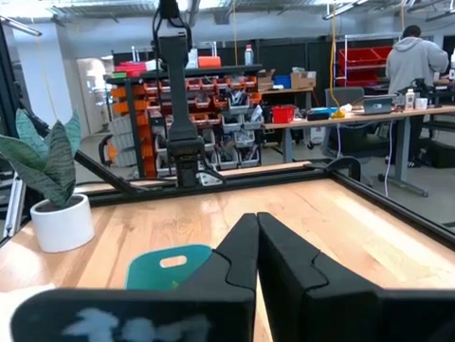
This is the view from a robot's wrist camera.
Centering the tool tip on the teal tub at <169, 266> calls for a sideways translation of 9 centimetres to the left.
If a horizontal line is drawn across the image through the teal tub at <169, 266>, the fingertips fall above it.
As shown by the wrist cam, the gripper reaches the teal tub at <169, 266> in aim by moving down.
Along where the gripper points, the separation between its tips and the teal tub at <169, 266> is 24 centimetres.
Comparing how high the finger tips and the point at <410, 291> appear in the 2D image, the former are higher.
